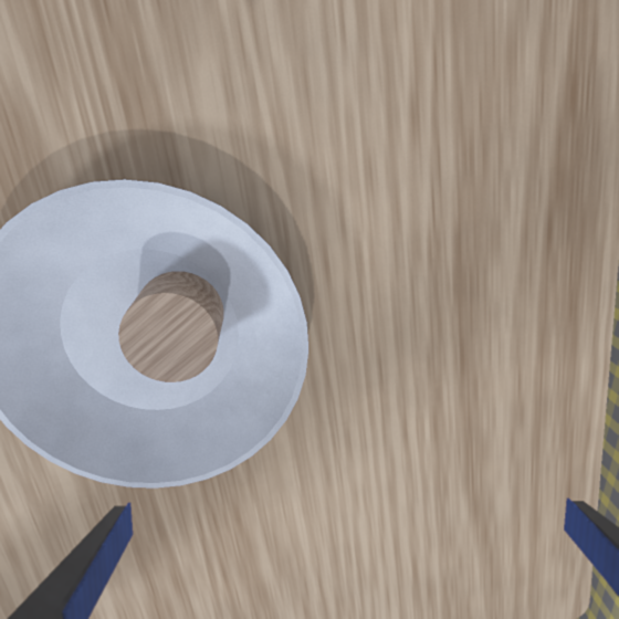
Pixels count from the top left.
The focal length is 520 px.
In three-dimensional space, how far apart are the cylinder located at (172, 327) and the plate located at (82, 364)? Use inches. 2.7 in
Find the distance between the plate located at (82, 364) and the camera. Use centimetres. 25.9 cm
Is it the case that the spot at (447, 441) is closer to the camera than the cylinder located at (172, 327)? no
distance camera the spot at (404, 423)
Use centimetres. 29.0 cm
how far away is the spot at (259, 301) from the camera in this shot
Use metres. 0.246 m
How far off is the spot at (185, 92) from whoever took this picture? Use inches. 8.8 in
